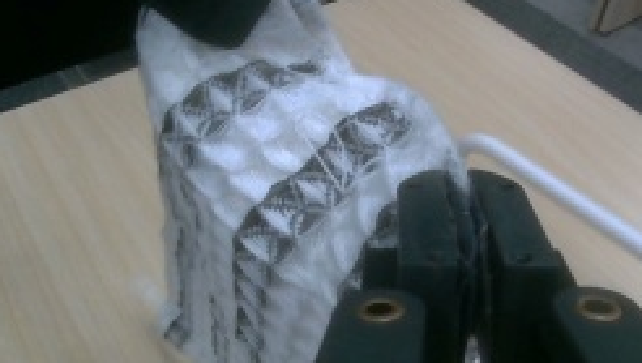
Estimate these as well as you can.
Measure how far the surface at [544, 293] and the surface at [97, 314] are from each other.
36.3 cm

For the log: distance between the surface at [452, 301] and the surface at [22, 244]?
41.7 cm

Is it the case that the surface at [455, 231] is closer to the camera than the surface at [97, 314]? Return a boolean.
true

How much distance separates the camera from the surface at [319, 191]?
12.3 cm

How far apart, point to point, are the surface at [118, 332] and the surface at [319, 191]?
29.7 cm

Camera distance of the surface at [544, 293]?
7.2 cm

